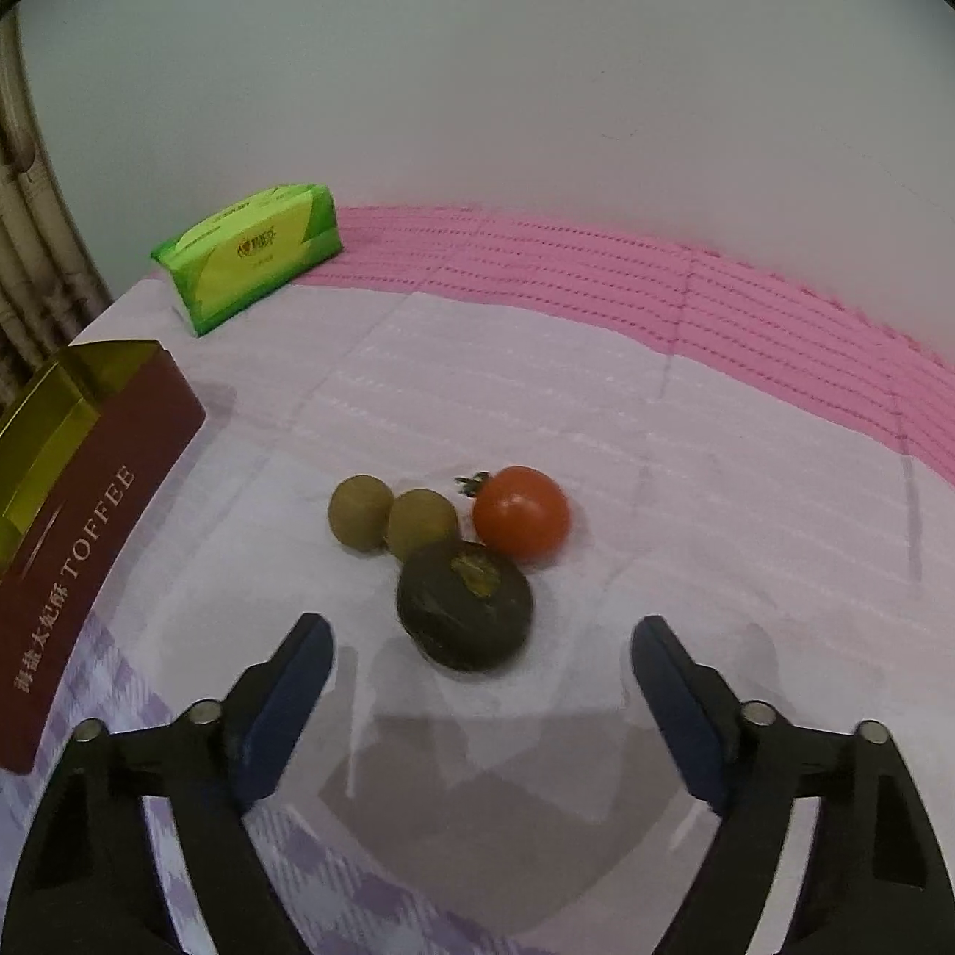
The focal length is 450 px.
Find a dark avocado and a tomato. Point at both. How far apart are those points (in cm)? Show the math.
Dark avocado: pixel (464, 602), depth ~ 11.7 cm
Tomato: pixel (521, 508), depth ~ 13.7 cm
Gap across the image ~ 2.9 cm
Depth gap = 13.7 - 11.7 = 2.0 cm
Total distance = sqrt(gap across the image**2 + depth gap**2) = sqrt(2.9**2 + 2.0**2) = 3.5 cm
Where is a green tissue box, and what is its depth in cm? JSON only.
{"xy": [252, 247], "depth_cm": 25.5}
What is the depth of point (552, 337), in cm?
22.3
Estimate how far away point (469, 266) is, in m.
0.276
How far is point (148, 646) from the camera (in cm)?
14.0
